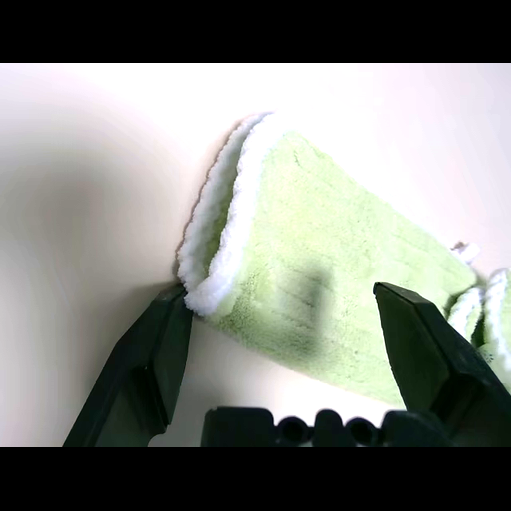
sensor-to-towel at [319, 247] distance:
15.8cm.
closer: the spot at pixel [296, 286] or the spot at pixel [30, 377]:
The spot at pixel [30, 377].
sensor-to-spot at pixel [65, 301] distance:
9.6cm.
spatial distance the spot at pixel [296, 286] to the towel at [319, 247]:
2.5cm.
